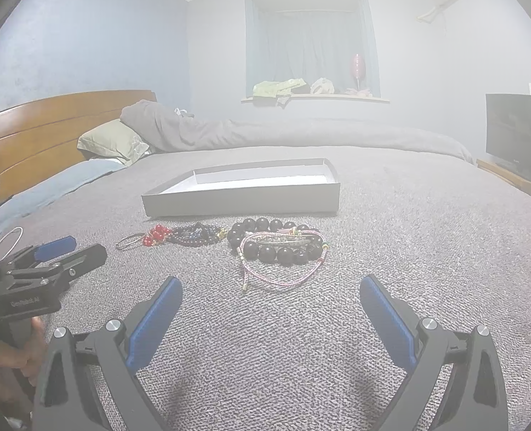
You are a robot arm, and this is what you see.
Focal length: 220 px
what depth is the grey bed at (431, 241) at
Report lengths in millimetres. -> 179
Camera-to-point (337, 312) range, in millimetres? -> 138
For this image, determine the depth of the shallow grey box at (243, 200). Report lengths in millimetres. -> 276
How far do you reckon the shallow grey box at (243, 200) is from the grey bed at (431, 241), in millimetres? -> 227
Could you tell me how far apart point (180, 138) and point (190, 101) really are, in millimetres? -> 1610
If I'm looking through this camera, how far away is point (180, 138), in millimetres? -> 1062
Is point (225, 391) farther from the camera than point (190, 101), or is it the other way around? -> point (190, 101)
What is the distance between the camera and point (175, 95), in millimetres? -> 1997
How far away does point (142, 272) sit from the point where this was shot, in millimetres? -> 192
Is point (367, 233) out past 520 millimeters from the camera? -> no
